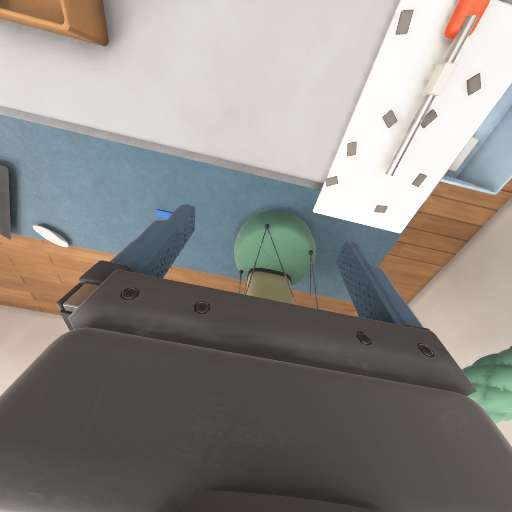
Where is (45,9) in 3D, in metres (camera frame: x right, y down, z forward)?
(-0.349, -0.409, 0.337)

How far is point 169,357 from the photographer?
4.6 cm

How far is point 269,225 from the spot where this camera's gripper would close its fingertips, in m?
0.99

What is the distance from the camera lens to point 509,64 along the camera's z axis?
33.7 cm

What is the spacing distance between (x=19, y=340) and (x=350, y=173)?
9.645 ft

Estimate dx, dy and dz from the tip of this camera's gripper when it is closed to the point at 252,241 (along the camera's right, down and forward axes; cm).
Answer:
(-3.1, -7.0, 104.1)

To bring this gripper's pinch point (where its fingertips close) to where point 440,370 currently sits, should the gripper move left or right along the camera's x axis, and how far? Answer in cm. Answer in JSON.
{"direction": "right", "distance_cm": 4.4}

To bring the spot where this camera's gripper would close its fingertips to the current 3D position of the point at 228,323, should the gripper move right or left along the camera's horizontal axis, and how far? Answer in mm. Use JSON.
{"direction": "left", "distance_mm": 18}

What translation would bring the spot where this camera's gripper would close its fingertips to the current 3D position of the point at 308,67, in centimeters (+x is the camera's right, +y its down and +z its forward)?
(8.3, -31.9, 20.9)

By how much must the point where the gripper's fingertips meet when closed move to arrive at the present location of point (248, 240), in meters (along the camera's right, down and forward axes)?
(-0.054, -0.075, 1.039)

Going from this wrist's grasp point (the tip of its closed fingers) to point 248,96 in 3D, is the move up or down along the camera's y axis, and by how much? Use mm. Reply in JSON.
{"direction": "up", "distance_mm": 290}

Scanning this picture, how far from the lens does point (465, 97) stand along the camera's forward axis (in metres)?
0.36

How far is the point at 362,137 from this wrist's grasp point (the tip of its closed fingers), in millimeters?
397

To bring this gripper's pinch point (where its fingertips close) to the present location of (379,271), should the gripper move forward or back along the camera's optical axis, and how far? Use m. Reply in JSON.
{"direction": "back", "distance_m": 0.030}

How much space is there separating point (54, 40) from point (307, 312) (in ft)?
2.05

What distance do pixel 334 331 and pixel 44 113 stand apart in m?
0.68

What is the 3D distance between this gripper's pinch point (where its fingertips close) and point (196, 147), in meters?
0.40

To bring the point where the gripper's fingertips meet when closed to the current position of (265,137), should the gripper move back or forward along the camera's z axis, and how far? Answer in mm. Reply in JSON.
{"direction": "forward", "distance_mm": 275}

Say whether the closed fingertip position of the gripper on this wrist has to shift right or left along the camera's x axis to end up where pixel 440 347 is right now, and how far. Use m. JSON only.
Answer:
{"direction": "right", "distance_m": 0.050}

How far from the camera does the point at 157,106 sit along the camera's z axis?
1.336 feet
